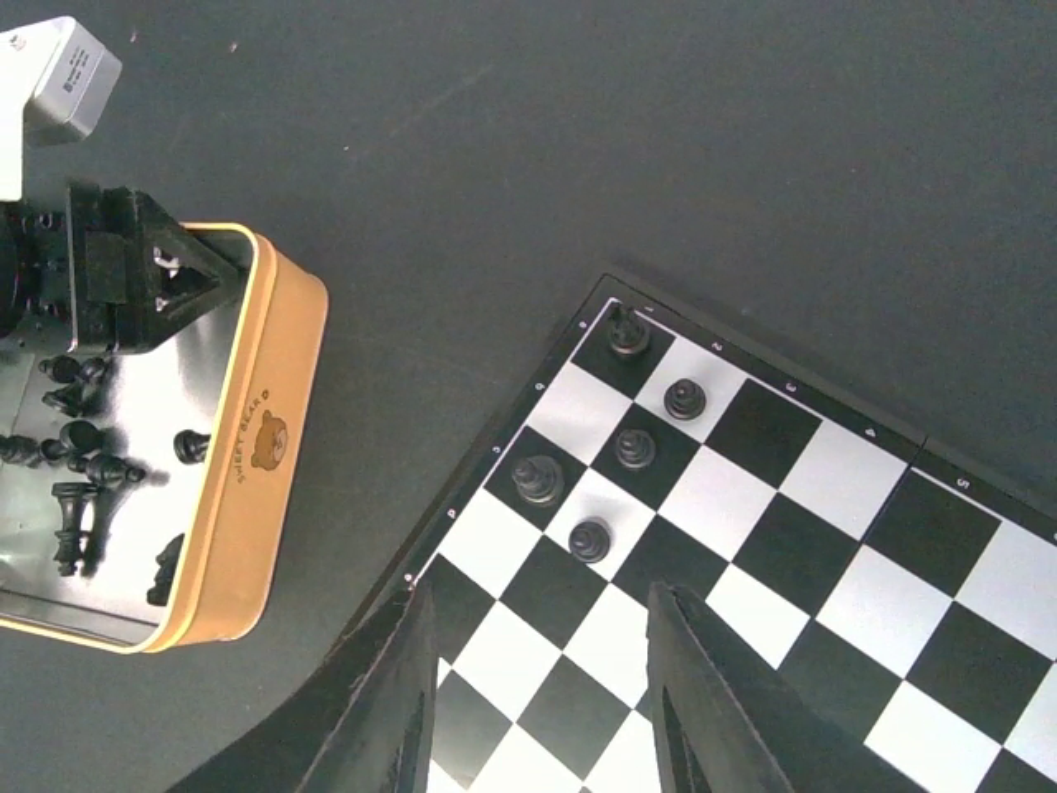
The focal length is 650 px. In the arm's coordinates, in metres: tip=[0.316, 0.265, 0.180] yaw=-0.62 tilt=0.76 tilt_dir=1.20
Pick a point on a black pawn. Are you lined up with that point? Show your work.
Black pawn: pixel (684, 397)
Spot straight below the gripper: (633, 600)
Offset right in the picture ≈ 0.023 m
Offset up in the picture ≈ 0.074 m
Picture right, in the arm's axes = (cos(yaw), sin(yaw)) = (cos(-0.62), sin(-0.62)) = (0.814, -0.581)
Picture up, in the arm's axes = (-sin(yaw), cos(yaw)) = (0.581, 0.814)
Move = offset right · picture right + offset up · picture up = 0.023 · (0.814, -0.581) + 0.074 · (0.581, 0.814) = (0.062, 0.047) m
New position = tip + move = (0.316, 0.265) + (0.062, 0.047) = (0.378, 0.312) m
Distance to move = √(0.062² + 0.047²) = 0.078 m
Lined up (within 0.02 m)? 0.078 ≥ 0.02, so no
